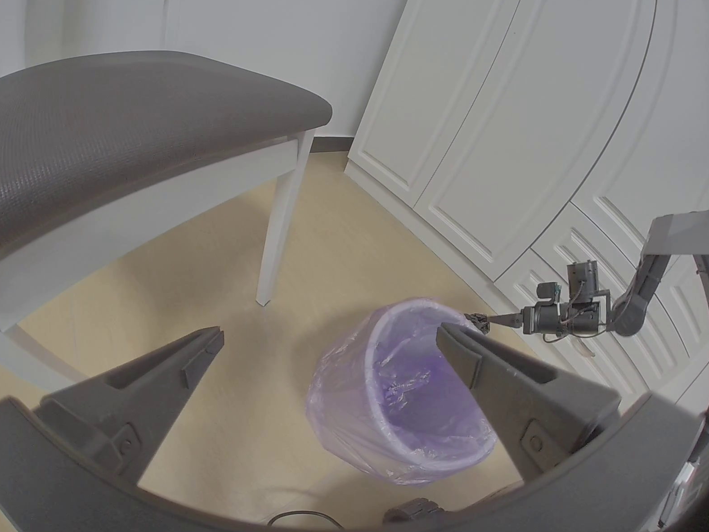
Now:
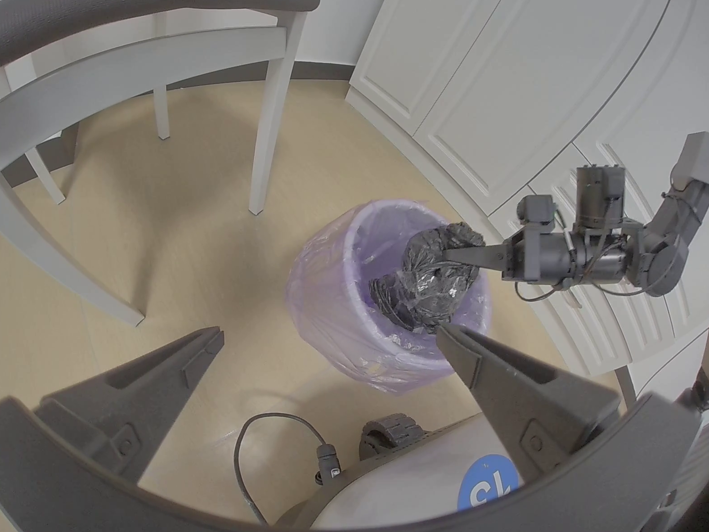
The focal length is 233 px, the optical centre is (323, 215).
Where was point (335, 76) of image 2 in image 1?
[333, 148]
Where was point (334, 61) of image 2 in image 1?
[332, 134]
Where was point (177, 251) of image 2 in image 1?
hidden
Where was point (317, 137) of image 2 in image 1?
[320, 216]
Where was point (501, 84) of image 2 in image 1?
[497, 153]
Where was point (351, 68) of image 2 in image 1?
[349, 140]
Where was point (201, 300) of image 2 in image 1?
[211, 398]
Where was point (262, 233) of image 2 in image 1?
[270, 326]
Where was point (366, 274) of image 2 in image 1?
[383, 373]
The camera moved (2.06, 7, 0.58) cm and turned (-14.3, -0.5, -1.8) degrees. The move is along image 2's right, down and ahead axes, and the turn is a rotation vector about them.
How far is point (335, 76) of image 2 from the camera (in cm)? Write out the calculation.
Same point in image 1: (333, 148)
Lens distortion: too large to triangulate
Depth ≈ 111.5 cm
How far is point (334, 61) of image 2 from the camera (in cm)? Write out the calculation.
Same point in image 1: (332, 134)
Lens distortion: too large to triangulate
Depth ≈ 103.3 cm
